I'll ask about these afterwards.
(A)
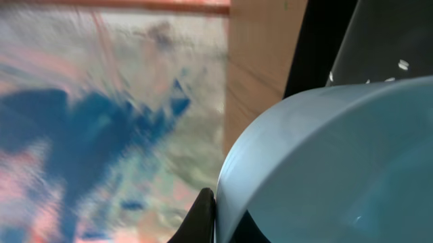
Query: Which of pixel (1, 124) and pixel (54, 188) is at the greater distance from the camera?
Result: Pixel (54, 188) is further.
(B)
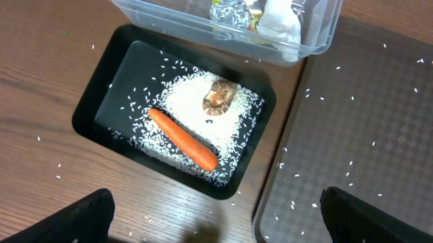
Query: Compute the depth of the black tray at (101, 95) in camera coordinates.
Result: Approximately 362 mm.
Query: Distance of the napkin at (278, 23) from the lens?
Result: It's about 345 mm away.
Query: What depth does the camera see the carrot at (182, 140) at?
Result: Looks like 341 mm.
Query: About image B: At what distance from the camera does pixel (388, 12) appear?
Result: I'd estimate 376 mm.
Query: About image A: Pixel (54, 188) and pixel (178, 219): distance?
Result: I get 366 mm.
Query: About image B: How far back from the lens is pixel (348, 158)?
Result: Maybe 358 mm.
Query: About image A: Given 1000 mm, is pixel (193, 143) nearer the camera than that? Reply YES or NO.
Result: YES
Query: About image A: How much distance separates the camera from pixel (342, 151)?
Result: That's 117 mm.
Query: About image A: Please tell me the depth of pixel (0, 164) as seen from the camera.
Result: Approximately 490 mm.
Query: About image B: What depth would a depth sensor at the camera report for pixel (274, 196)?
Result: Depth: 355 mm.
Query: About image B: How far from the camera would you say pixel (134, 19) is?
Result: Depth: 341 mm.
